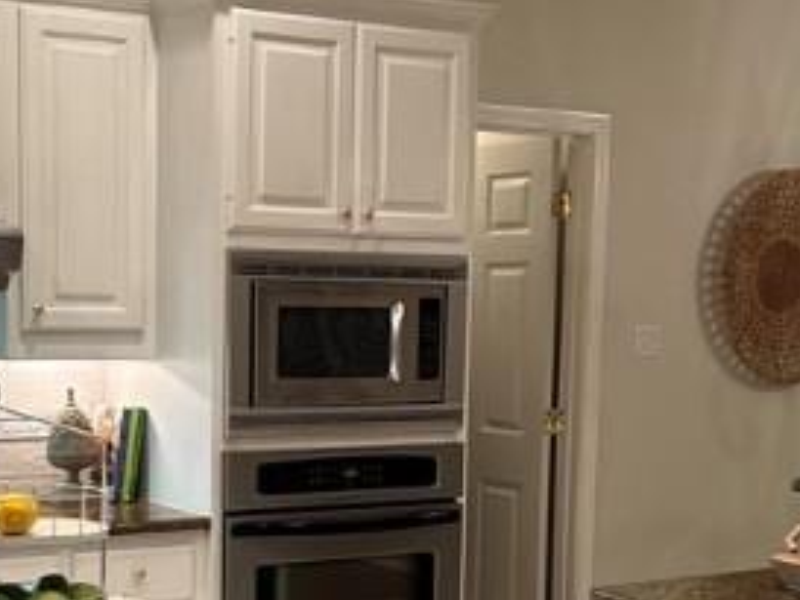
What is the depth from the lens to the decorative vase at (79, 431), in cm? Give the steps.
Edges: (72, 391), (72, 481)
True size across the line of sight: about 24.8 cm
Size in the image = 481 - 391 = 90 px
Focal length: about 1650 px
Depth = focal length * true size / size in the image = 1650 * 24.8 / 90 = 454.7 cm
